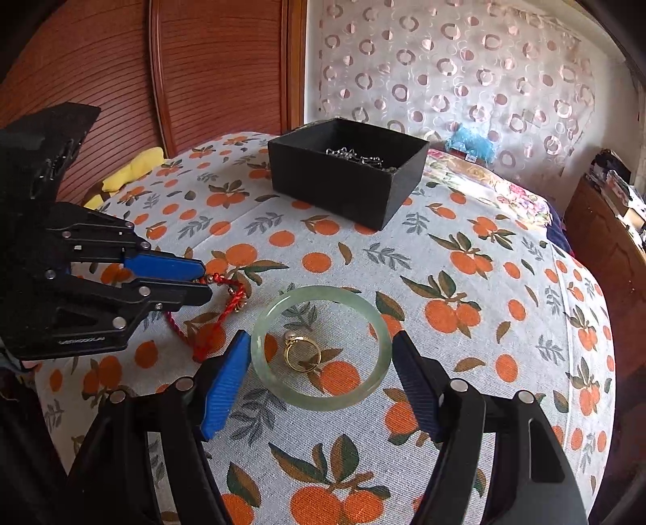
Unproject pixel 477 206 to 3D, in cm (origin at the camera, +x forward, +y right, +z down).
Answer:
(24.6, 18.4, -7.8)

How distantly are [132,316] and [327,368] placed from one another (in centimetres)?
10.9

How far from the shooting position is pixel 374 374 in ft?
0.353

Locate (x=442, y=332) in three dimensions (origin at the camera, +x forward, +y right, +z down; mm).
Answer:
(145, 78, 39)

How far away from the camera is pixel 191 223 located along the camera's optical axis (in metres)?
0.216

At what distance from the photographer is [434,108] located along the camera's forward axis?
4.775 ft

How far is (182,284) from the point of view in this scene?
0.134 m

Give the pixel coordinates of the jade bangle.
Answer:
(321, 347)

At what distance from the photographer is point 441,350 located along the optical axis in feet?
0.449

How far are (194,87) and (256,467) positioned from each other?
107.8 centimetres

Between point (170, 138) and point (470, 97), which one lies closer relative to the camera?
point (170, 138)

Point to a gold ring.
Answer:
(302, 355)

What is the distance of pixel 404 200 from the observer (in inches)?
9.20

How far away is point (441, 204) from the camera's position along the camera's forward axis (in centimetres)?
24.7

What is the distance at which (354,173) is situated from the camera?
18.3 centimetres

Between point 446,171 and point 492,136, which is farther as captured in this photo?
point 492,136

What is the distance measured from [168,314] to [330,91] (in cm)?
229.9

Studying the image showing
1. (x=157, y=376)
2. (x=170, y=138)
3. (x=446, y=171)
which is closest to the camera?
(x=157, y=376)

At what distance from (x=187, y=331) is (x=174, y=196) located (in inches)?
7.70

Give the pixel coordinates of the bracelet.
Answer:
(226, 307)
